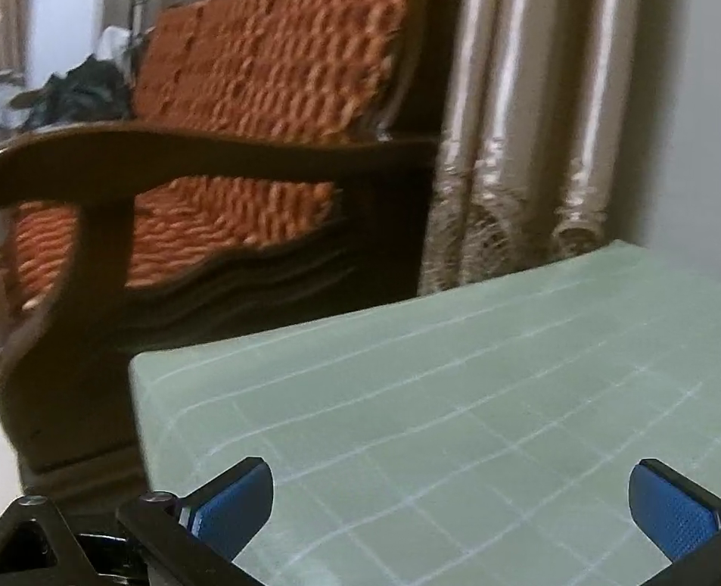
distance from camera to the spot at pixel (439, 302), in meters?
About 0.405 m.
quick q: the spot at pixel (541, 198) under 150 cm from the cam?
Yes
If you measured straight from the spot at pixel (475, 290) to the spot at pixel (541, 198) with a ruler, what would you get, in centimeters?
That's roughly 27.1 cm.
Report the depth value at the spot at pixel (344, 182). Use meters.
Approximately 0.761 m.
